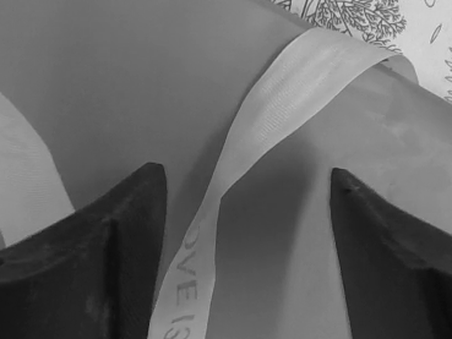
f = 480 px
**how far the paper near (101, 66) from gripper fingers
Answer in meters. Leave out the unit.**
0.058

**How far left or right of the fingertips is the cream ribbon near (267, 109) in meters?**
right: 0.006

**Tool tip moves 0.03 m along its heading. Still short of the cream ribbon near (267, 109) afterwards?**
No.

